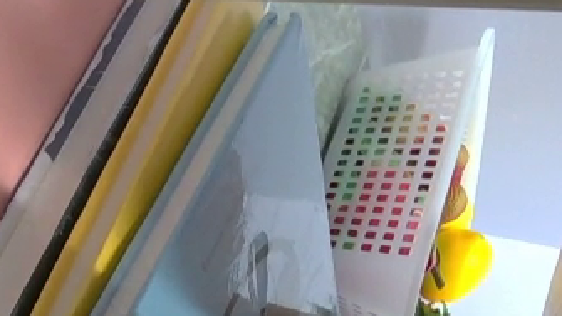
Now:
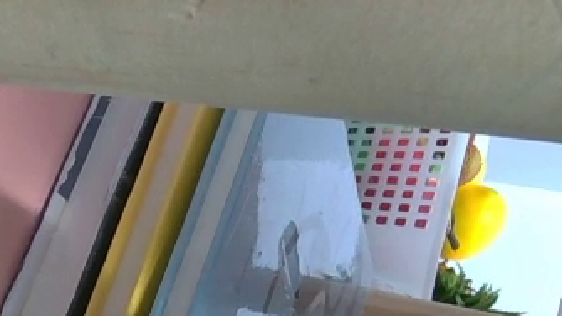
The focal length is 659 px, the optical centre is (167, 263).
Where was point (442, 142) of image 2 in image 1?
[427, 175]
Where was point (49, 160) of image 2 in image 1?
[40, 120]
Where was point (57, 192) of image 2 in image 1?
[44, 151]
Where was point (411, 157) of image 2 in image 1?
[397, 188]
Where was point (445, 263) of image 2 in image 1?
[431, 304]
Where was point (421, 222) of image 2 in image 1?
[405, 250]
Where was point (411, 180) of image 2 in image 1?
[397, 210]
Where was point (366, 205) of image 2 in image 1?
[352, 234]
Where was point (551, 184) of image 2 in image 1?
[537, 238]
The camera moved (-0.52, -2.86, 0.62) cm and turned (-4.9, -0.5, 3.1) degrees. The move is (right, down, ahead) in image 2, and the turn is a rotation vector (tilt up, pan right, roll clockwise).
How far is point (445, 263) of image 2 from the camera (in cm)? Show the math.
Same point in image 1: (431, 304)
Lens distortion: small
Without the rotation = (431, 304) rotated by (4.9, 0.5, -3.1) degrees = (438, 233)
Parallax in y = 233 - 263 = -30 px
Pixels from centre = 233 - 263 = -30 px
Depth = (focal length × move down - pixels from centre × move ahead) / parallax = (659 × (-2.86) - (-30) × 0.62) / (-30) = (-1884.74 - (-18.6)) / (-30) = -1866.14 / (-30) = 62.2 cm
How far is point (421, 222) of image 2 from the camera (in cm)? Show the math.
Same point in image 1: (405, 250)
Lens distortion: small
Without the rotation = (405, 250) rotated by (4.9, 0.5, -3.1) degrees = (410, 180)
Parallax in y = 180 - 222 = -42 px
Pixels from centre = 180 - 263 = -83 px
Depth = (focal length × move down - pixels from centre × move ahead) / parallax = (659 × (-2.86) - (-83) × 0.62) / (-42) = (-1884.74 - (-51.46)) / (-42) = -1833.28 / (-42) = 43.6 cm
